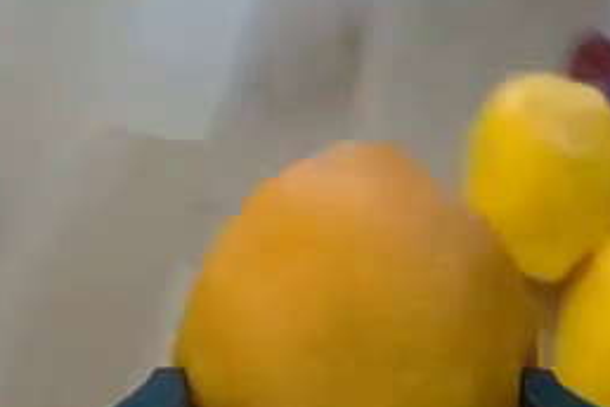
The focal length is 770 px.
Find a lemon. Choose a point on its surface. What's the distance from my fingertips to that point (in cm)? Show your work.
Where the fingertips would meet: at (356, 404), depth ≈ 11.0 cm
Lemon: at (549, 176), depth ≈ 21.6 cm
Ahead = object depth - fingertip depth = 21.6 - 11.0 = 10.6 cm
Right of the fingertips ≈ 6.5 cm
Down from the fingertips ≈ -4.6 cm
Straight-line distance = sqrt(ahead^2 + right^2 + down^2) = sqrt(10.6^2 + 6.5^2 + (-4.6)^2) = 13.3 cm
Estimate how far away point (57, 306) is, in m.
0.25
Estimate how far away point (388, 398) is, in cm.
9.0
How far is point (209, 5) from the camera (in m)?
0.30
